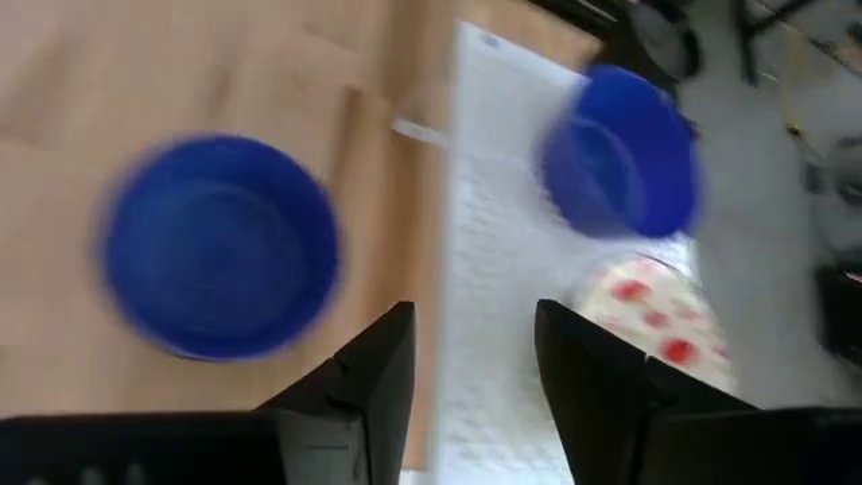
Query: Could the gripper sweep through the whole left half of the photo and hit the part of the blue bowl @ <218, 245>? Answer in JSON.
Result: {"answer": "yes"}
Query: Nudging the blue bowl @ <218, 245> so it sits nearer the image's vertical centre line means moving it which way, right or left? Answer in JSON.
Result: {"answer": "right"}
